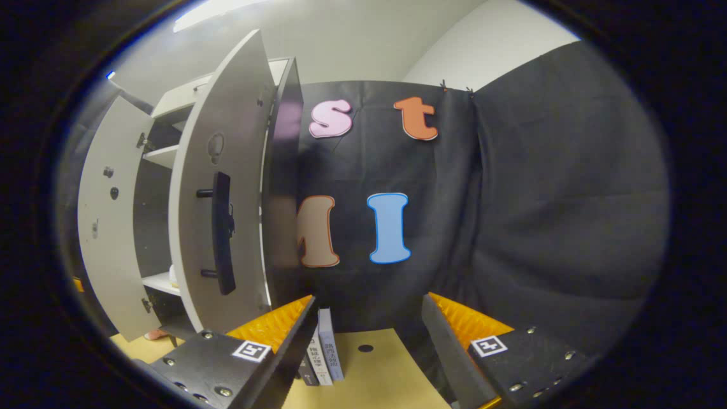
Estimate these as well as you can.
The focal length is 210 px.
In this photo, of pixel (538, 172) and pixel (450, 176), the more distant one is pixel (450, 176).
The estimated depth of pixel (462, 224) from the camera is 84 centimeters.
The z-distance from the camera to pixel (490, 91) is 77 centimeters.
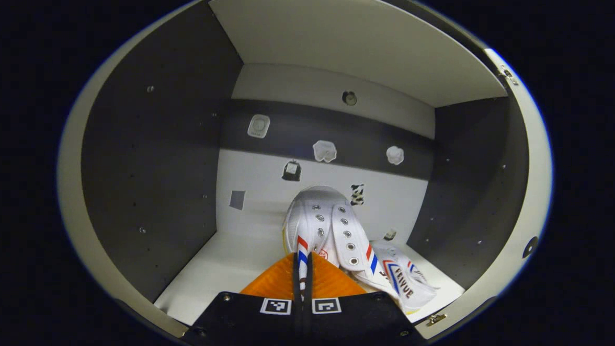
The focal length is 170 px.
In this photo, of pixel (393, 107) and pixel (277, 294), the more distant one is pixel (393, 107).
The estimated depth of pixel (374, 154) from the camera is 32 centimeters.
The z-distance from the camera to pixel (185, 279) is 14 centimeters.
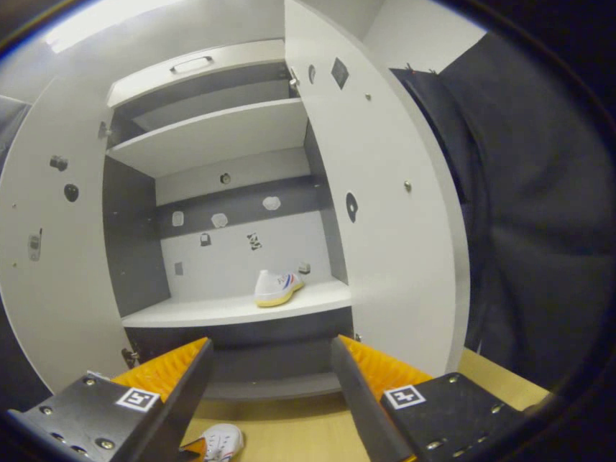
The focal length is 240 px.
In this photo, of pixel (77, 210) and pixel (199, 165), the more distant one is pixel (199, 165).
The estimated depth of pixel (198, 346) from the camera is 11 centimeters.
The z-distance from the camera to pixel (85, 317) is 21 centimeters.
